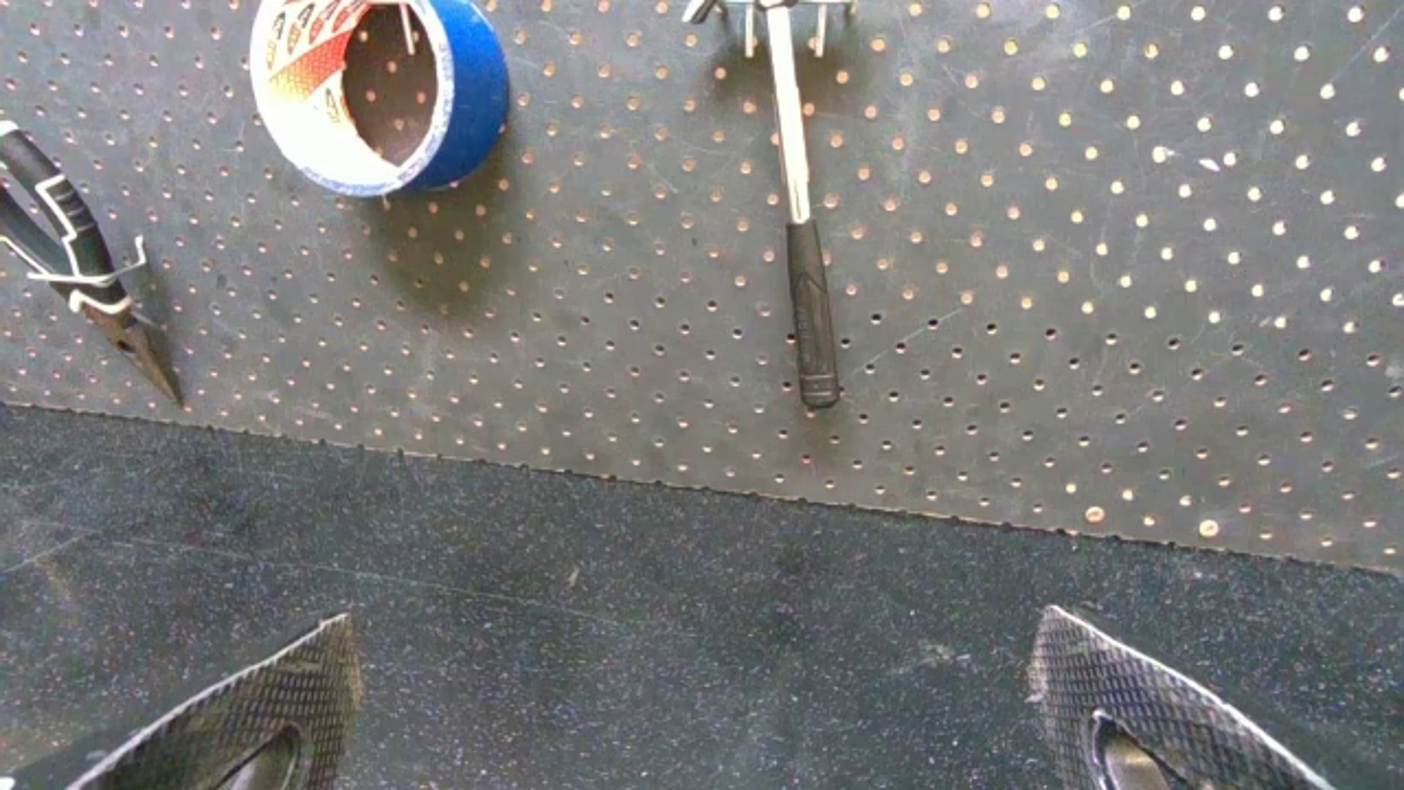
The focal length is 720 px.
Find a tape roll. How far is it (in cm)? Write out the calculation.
Location: (310, 36)
Opposite edges: (255, 97), (507, 97)
Span in pixels = 507 − 255 = 252 px
True span ≈ 9.8 cm
Distance = focal length × true span / span in pixels = 720 × 9.8 / 252 = 28.0 cm
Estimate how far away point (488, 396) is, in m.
0.389
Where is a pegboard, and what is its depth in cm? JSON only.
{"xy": [1108, 167], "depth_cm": 28.6}
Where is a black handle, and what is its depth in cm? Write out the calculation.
Location: (801, 233)
Opposite edges: (803, 225), (821, 406)
Span in pixels = √((821 − 803)² + (406 − 225)²) = 182 px
True span ≈ 8.6 cm
Distance = focal length × true span / span in pixels = 720 × 8.6 / 182 = 34.0 cm
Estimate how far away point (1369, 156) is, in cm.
26.8
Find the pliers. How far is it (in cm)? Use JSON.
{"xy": [71, 260], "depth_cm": 36.4}
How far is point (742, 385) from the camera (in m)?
0.357
